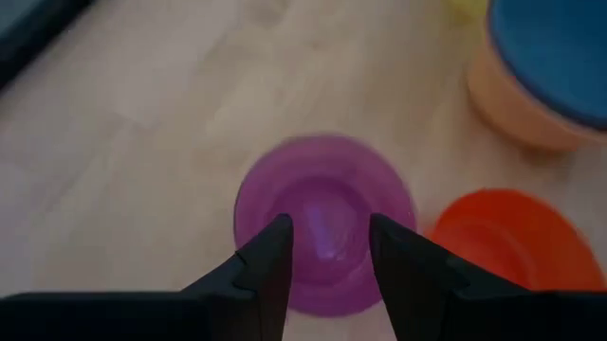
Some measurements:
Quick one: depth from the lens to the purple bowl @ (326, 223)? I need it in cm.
24.3 cm
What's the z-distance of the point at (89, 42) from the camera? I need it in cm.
28.8 cm
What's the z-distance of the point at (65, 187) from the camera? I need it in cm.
24.2 cm
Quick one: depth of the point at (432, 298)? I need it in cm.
6.4 cm
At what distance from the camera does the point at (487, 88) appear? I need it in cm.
25.1 cm
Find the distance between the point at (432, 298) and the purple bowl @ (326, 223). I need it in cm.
18.0 cm
